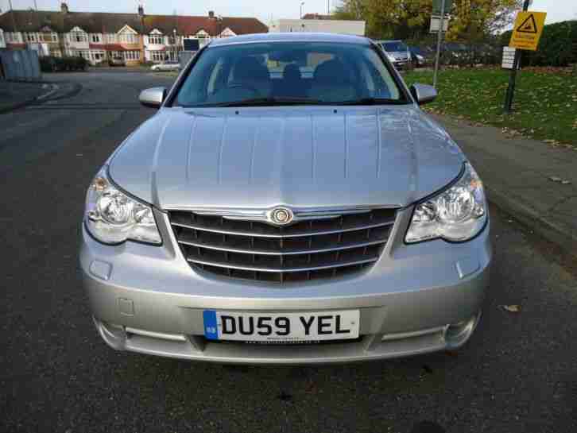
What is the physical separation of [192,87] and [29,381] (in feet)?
6.60

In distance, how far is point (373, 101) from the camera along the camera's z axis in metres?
3.04

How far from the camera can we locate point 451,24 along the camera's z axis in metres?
33.8

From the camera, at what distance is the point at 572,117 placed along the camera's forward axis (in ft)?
27.8

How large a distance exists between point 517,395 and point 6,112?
559 inches

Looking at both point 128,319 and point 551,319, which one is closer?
point 128,319

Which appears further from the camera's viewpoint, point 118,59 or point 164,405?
point 118,59

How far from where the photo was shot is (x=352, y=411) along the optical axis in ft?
6.65

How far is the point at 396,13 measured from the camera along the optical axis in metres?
35.6

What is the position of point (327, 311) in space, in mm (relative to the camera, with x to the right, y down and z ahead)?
(142, 351, 1767)

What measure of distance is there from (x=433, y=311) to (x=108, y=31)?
8779 centimetres

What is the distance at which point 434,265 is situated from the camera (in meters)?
1.85

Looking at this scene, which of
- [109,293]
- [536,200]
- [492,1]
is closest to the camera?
[109,293]

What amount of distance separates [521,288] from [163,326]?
2.36 m

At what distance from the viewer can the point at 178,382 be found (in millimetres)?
2203

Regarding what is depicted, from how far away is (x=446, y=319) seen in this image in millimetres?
1878

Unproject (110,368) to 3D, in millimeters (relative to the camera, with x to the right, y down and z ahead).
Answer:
(-853, 729, 2305)

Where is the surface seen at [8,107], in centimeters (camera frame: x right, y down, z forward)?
(-774, -301, 1325)

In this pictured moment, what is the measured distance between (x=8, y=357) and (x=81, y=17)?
89465 mm

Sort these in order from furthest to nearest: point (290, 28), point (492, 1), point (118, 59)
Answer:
point (118, 59), point (492, 1), point (290, 28)

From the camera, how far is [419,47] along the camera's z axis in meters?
30.5

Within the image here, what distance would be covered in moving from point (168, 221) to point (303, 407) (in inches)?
38.5

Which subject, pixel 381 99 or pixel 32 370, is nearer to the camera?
pixel 32 370
